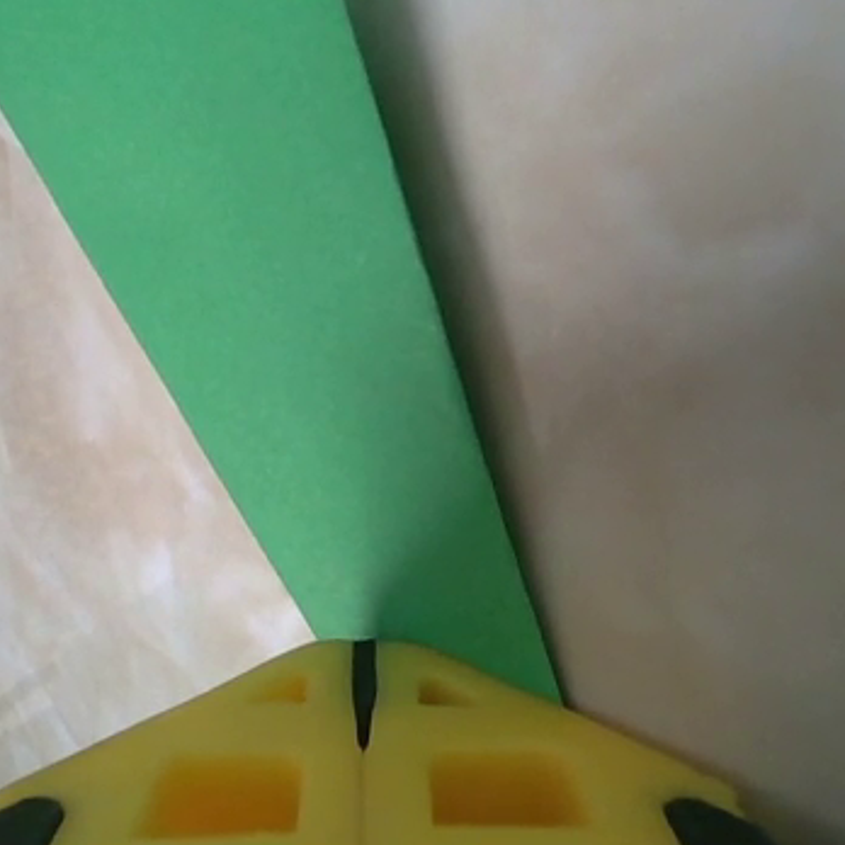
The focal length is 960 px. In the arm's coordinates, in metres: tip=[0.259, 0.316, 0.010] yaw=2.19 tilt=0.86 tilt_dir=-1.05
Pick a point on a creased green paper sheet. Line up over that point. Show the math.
Creased green paper sheet: at (151, 25)
Where the gripper would land: (398, 677)
Offset right in the image ≈ -0.027 m
Offset up in the image ≈ 0.061 m
Image right, in the arm's axes = (cos(yaw), sin(yaw)) = (cos(2.19), sin(2.19)) = (-0.580, 0.814)
Image up, in the arm's axes = (-sin(yaw), cos(yaw)) = (-0.814, -0.580)
Move = offset right · image right + offset up · image up = -0.027 · (-0.580, 0.814) + 0.061 · (-0.814, -0.580) = (-0.034, -0.057) m
Goal = tip + move = (0.259, 0.316) + (-0.034, -0.057) = (0.225, 0.259) m
Length of the move = √((-0.034)² + (-0.057)²) = 0.066 m
Lined up to begin with (within 0.02 m)? 0.066 ≥ 0.02, so no
